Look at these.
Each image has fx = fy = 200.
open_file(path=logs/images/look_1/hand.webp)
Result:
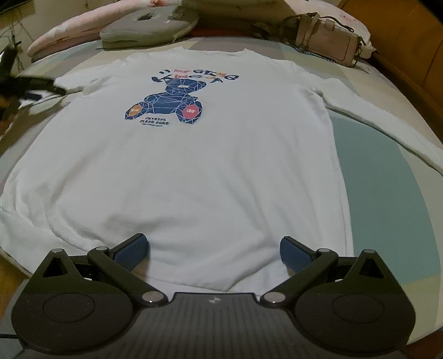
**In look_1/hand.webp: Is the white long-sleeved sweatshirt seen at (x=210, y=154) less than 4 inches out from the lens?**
No

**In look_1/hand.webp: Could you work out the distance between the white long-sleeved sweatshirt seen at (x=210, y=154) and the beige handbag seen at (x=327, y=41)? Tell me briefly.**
About 24.4 inches.

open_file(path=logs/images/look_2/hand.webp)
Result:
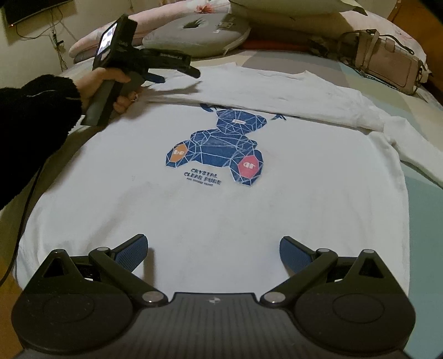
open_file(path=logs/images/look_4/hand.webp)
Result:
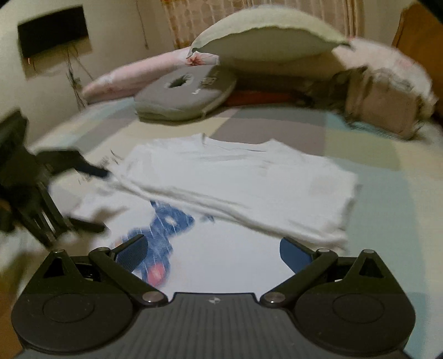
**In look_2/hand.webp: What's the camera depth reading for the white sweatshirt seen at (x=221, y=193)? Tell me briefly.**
The camera is 7.1 inches from the white sweatshirt seen at (x=221, y=193).

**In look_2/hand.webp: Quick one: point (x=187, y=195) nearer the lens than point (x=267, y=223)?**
No

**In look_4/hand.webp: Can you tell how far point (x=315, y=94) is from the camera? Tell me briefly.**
Depth: 19.7 inches.

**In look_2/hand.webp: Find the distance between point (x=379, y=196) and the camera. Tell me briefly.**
I'd say 6.2 inches.

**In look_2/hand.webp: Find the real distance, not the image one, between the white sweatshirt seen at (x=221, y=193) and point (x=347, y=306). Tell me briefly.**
The distance is about 5.7 inches.

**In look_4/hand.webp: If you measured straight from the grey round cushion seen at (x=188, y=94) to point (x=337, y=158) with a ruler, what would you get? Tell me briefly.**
About 16.5 inches apart.

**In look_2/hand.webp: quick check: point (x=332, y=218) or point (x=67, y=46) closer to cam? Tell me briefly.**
Pretty sure it's point (x=332, y=218).

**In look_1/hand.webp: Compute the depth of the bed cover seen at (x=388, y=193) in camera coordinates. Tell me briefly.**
Roughly 6.8 inches.

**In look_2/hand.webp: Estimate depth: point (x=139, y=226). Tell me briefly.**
Somewhere near 6.6 inches.

